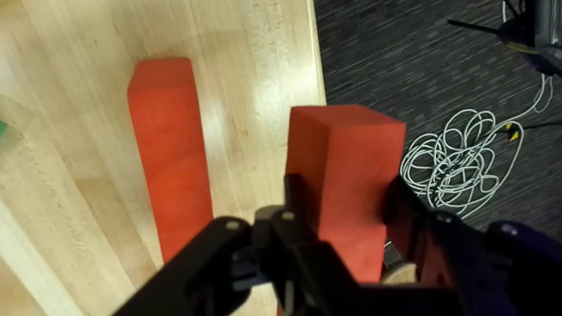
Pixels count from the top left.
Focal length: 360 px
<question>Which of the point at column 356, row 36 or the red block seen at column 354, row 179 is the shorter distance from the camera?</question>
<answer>The red block seen at column 354, row 179.</answer>
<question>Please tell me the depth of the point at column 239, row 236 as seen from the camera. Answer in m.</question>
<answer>Around 0.111 meters.</answer>
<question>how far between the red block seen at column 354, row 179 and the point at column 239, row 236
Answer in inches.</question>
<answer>Around 2.3 inches.</answer>
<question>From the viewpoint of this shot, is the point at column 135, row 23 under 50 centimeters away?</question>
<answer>Yes.</answer>
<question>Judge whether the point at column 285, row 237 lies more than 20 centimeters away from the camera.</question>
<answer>No.</answer>
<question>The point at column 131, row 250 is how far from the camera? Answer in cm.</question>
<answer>Around 32.0 centimeters.</answer>
